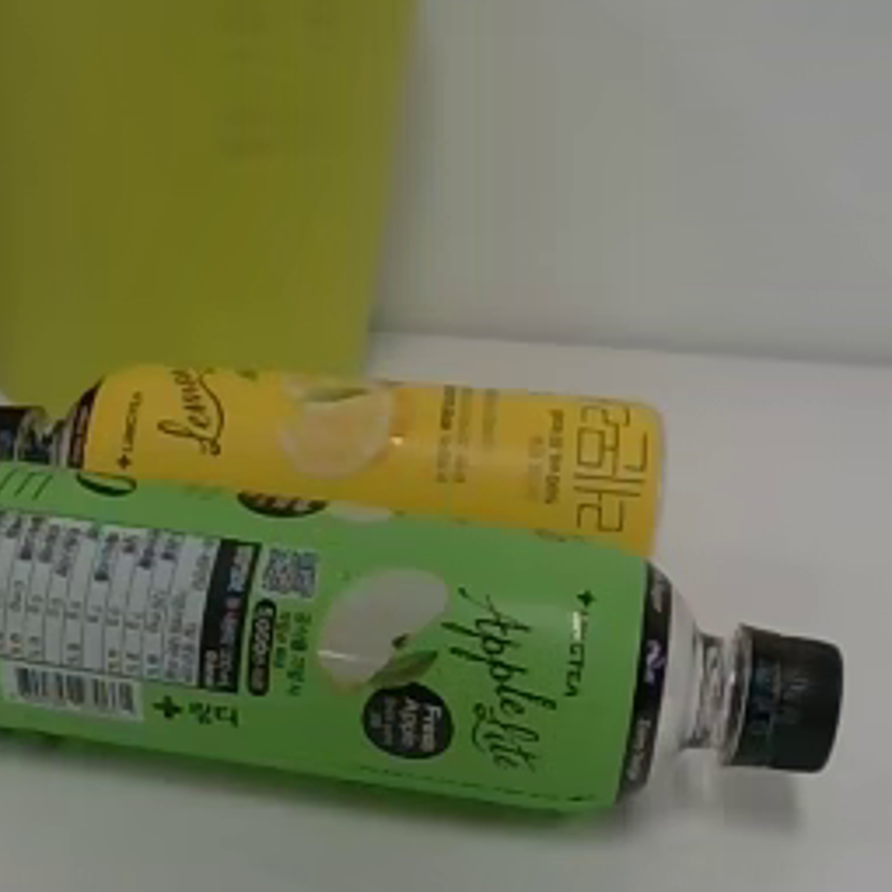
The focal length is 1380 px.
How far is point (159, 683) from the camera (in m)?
0.300
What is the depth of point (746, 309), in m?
0.683
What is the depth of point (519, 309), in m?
0.687
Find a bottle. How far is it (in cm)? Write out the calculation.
Position in the image: (187, 620)
Endpoints: (357, 781), (396, 518)
Size in pixels = sqrt((396 - 357)**2 + (781 - 518)**2) = 266 px
Real size ~ 5.9 cm
Depth = focal length * real size / size in pixels = 1380 * 5.9 / 266 = 30.6 cm
